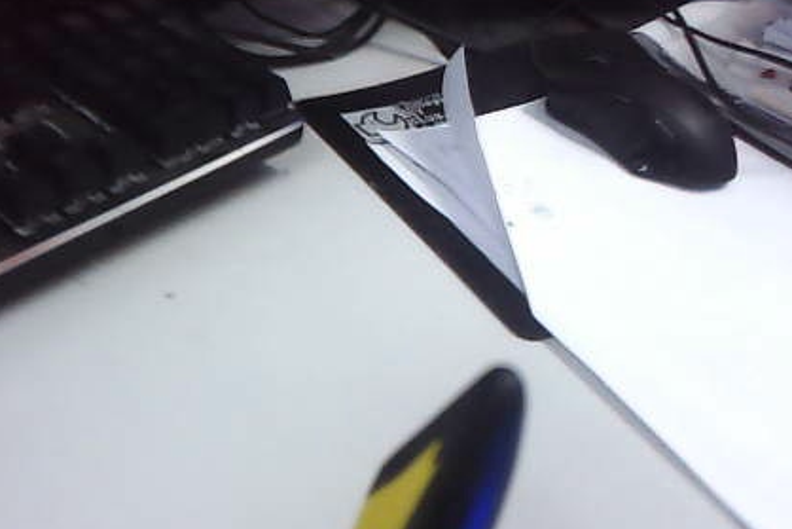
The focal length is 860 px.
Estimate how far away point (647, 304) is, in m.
0.357
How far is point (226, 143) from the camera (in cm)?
35.1
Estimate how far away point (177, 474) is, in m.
0.254
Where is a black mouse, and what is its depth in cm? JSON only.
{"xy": [648, 129], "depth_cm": 44.4}
